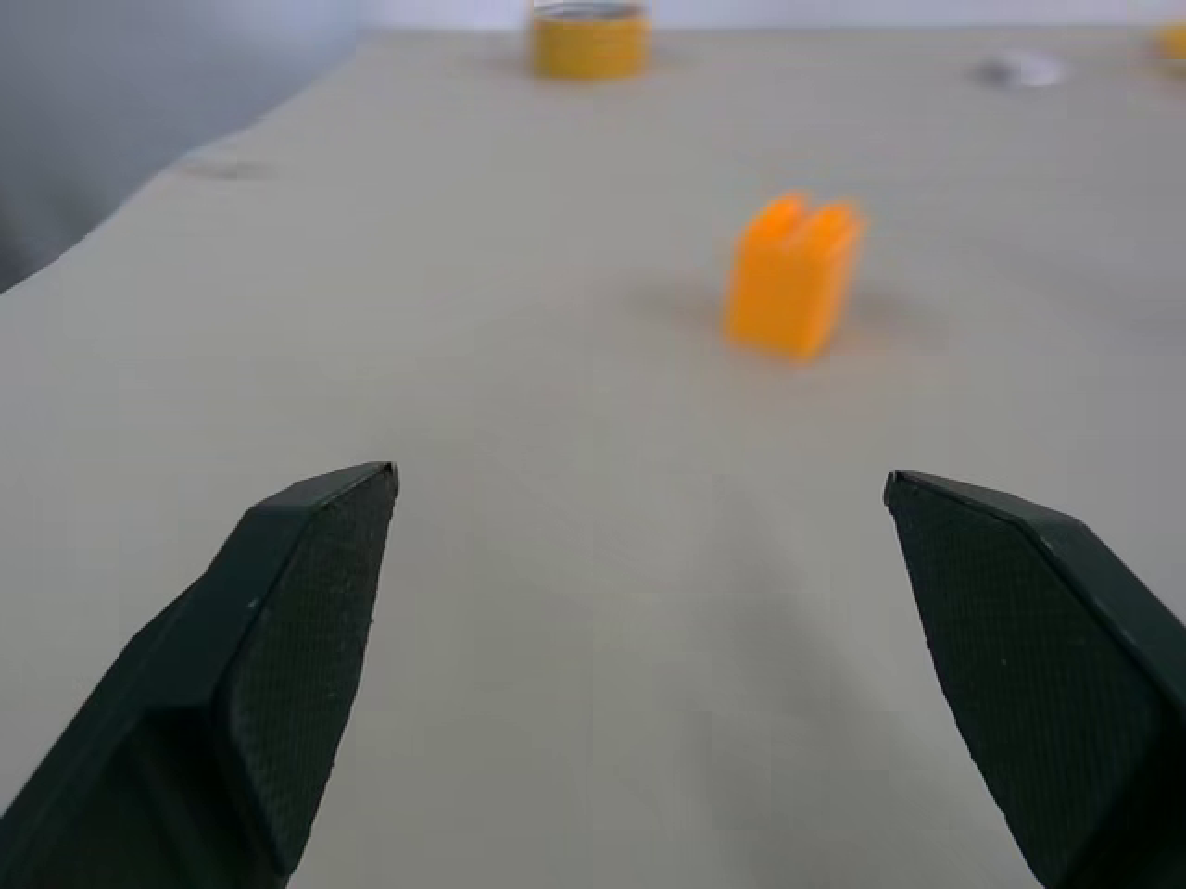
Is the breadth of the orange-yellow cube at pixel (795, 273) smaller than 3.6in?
yes
